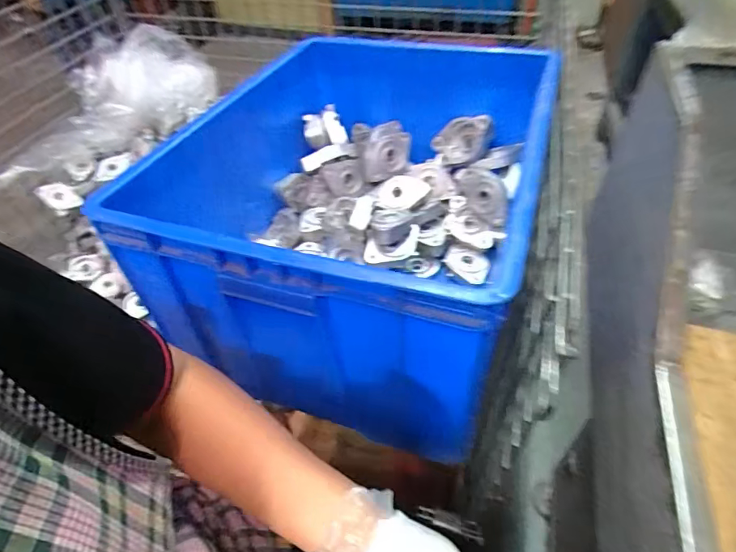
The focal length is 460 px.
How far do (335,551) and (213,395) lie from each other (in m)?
0.150

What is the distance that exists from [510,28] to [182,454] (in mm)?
1250

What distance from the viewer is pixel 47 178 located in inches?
44.31

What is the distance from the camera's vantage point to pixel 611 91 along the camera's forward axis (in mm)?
2262

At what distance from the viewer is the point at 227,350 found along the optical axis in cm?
53.7

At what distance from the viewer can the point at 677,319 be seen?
0.331 metres

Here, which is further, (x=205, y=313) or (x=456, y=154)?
(x=456, y=154)

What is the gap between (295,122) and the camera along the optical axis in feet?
2.478

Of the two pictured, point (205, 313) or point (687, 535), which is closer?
point (687, 535)

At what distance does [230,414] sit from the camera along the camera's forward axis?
0.363 meters

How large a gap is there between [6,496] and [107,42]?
1.336 metres

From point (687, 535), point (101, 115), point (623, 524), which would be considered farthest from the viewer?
point (101, 115)

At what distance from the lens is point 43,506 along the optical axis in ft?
0.647

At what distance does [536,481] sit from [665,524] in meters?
0.912

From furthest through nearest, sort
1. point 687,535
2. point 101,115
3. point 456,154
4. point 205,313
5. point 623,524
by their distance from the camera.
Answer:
point 101,115, point 456,154, point 205,313, point 623,524, point 687,535

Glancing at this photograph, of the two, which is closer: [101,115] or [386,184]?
[386,184]

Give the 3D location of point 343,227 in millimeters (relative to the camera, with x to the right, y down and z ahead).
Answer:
(-37, -73, 697)

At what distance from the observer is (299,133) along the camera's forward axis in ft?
2.466

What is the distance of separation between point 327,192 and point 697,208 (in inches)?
21.23

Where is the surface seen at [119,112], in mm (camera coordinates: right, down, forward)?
(-617, -404, 1136)

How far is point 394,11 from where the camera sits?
1.116 meters

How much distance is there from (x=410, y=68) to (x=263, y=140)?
268 millimetres

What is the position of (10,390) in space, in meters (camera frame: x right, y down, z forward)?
(-0.154, 0.050, 0.198)
